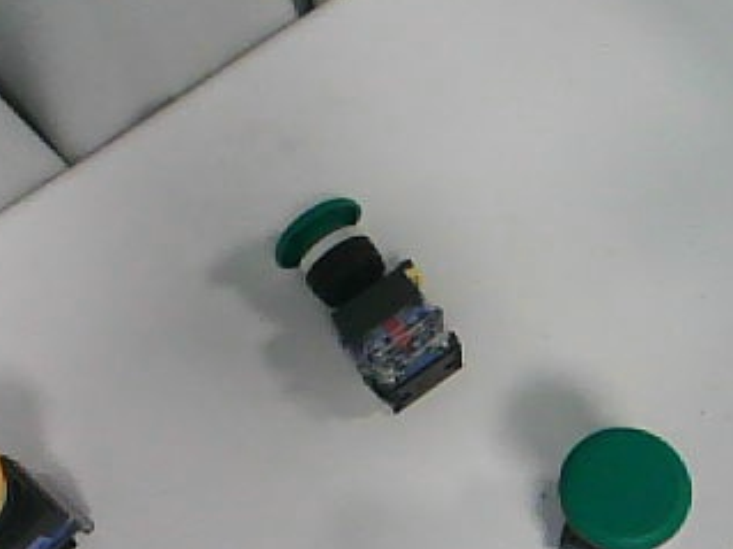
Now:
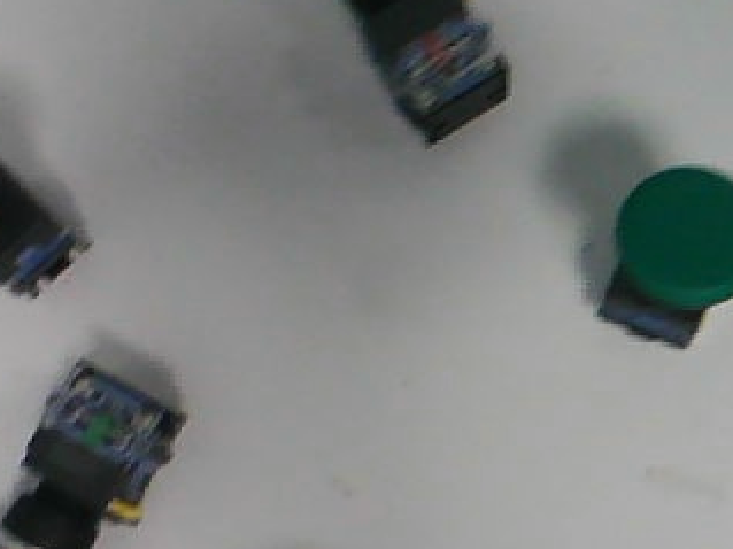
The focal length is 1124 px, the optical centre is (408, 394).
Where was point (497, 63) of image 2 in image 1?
[450, 339]
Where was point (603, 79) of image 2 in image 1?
[544, 348]
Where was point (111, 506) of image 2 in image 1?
out of view
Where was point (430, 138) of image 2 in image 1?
[396, 409]
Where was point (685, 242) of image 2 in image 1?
[621, 495]
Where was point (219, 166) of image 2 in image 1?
[207, 447]
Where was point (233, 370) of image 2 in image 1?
out of view
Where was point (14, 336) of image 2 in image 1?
out of view
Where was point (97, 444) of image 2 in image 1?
out of view
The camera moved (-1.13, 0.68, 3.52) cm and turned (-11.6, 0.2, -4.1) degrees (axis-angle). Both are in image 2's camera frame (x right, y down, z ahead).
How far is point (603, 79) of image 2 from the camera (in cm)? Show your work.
Match in image 1: (544, 348)
Lens distortion: small
With the camera's turn undone = (544, 348) rotated by (11.6, -0.2, 4.1) degrees = (555, 125)
Disparity in x = 555 - 603 = -48 px
Pixels from centre = 555 - 408 = 147 px
Depth = (focal length * move right - pixels from centre * move ahead) / disparity = (1124 * (-1.13) - 147 * 3.52) / (-48) = (-1270.12 - 517.44) / (-48) = -1787.56 / (-48) = 37.2 cm
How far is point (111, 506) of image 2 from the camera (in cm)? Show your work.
Match in image 1: out of view, so can't triangulate
Depth by eye ≈ 34.9 cm
